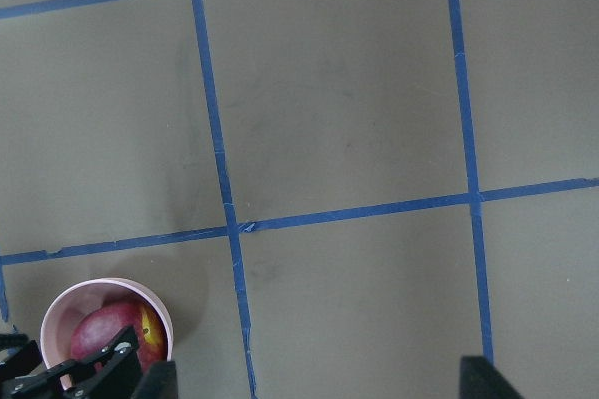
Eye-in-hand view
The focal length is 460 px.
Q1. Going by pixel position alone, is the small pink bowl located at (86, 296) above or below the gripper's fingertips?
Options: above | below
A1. above

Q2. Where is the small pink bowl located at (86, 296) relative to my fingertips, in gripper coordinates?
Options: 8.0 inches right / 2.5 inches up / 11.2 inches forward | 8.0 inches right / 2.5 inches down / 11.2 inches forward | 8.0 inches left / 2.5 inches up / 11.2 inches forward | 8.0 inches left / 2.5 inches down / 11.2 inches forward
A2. 8.0 inches left / 2.5 inches down / 11.2 inches forward

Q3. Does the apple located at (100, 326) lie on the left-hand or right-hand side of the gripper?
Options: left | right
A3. left

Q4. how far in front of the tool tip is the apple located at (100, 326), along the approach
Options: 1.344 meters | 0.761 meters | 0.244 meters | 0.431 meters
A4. 0.244 meters

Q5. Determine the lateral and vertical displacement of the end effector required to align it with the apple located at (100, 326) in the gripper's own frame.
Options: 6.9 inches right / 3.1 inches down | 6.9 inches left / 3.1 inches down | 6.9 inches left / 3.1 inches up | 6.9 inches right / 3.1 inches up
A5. 6.9 inches left / 3.1 inches down

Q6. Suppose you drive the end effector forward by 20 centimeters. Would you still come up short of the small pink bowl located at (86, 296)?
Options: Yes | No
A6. Yes

